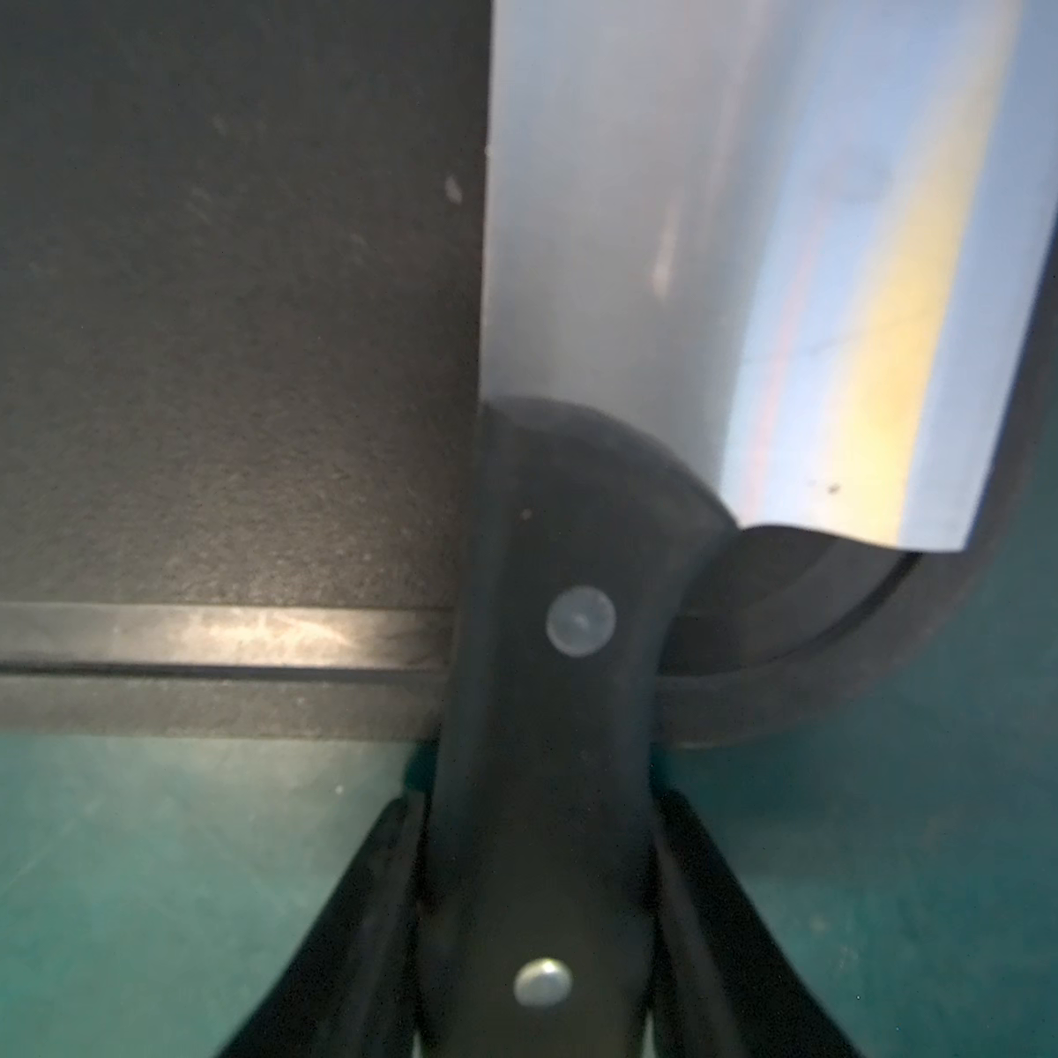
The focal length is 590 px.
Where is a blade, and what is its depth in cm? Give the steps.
Location: (776, 182)
Edge pixels: (486, 255), (1039, 276)
Size in the image = √((1039 − 486)² + (276 − 255)²) = 553 px
Actual size ≈ 6.9 cm
Depth = focal length × actual size / size in the image = 590 × 6.9 / 553 = 7.4 cm
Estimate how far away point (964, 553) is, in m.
0.084
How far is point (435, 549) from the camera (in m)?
0.084
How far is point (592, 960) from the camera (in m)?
0.074
